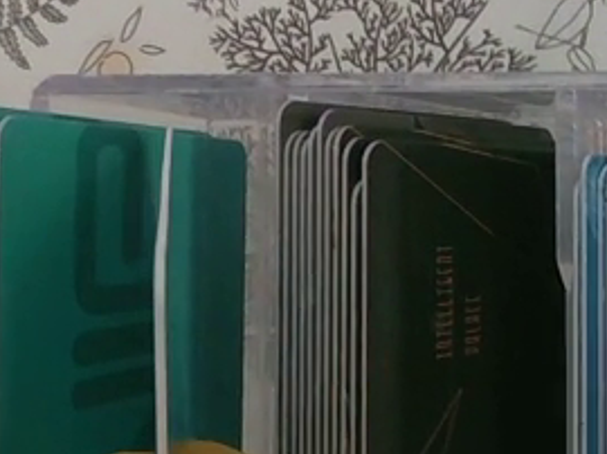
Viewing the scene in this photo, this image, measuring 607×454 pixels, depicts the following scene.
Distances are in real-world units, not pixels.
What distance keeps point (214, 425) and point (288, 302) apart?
1.9 cm

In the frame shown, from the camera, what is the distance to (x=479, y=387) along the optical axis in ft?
0.41

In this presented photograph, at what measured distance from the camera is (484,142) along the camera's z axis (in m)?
0.12

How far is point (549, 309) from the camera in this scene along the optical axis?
0.438 ft

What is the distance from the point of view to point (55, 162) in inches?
4.19

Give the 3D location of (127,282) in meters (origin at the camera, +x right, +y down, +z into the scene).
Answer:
(-0.023, 0.007, 0.114)

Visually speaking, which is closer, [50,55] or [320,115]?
[320,115]

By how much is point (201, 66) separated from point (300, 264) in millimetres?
75

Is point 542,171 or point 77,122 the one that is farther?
point 542,171

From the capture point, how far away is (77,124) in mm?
108

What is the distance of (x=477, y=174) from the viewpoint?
4.78 inches

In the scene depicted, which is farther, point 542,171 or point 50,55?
point 50,55

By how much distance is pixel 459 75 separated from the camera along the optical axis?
16.8 cm

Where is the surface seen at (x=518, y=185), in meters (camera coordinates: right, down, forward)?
(0.029, -0.006, 0.127)

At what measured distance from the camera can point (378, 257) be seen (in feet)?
0.36

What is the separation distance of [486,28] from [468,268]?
0.06m

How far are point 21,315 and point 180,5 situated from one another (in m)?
0.09
